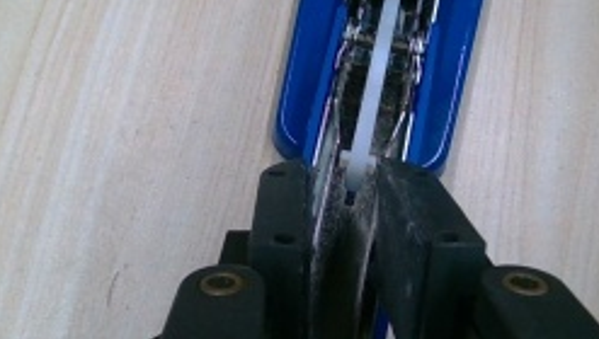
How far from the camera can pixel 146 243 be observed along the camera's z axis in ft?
0.476

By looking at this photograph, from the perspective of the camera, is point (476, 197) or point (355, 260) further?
point (476, 197)

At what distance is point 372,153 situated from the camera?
0.354 feet

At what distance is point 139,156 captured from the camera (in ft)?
0.507

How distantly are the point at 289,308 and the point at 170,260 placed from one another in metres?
0.075

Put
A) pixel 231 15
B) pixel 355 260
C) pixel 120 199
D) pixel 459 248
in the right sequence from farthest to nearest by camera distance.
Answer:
pixel 231 15, pixel 120 199, pixel 355 260, pixel 459 248

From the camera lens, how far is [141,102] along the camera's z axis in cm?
16.1

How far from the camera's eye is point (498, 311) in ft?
0.220

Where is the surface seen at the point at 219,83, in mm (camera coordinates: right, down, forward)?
(-24, -26, 162)

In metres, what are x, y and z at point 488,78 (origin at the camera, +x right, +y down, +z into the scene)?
(0.058, -0.027, 0.161)

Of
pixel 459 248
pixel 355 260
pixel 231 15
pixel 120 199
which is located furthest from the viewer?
pixel 231 15

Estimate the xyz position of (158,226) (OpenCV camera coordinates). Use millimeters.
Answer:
(-39, 16, 147)

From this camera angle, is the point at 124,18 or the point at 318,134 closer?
the point at 318,134

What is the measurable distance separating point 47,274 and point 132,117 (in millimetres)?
51

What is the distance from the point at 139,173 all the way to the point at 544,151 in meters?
0.118

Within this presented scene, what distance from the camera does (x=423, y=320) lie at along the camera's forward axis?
77 mm

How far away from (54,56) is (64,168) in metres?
0.038

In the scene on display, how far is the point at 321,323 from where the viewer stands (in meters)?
0.095

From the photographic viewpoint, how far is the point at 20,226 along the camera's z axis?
5.83 inches

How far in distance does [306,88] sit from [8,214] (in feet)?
0.301

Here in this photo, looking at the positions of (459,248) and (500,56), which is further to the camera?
(500,56)

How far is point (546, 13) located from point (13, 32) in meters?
0.169

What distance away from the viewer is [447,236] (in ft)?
0.251
